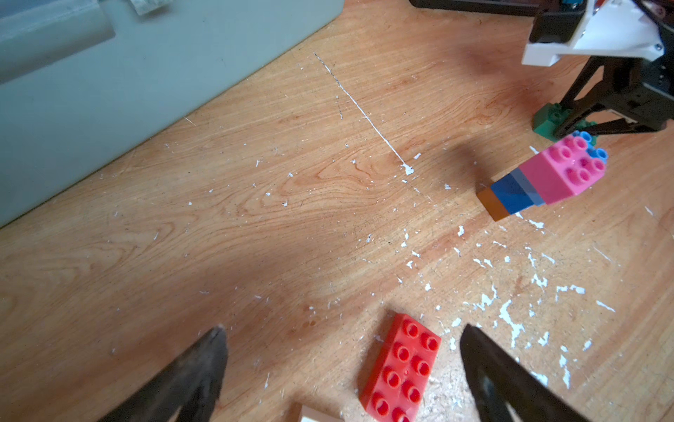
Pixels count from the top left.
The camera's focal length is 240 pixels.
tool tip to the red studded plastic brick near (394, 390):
4 in
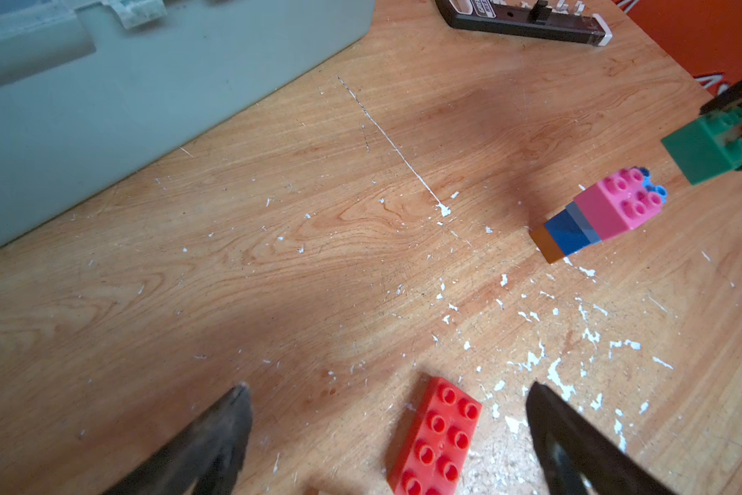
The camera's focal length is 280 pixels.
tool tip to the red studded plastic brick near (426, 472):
4 in
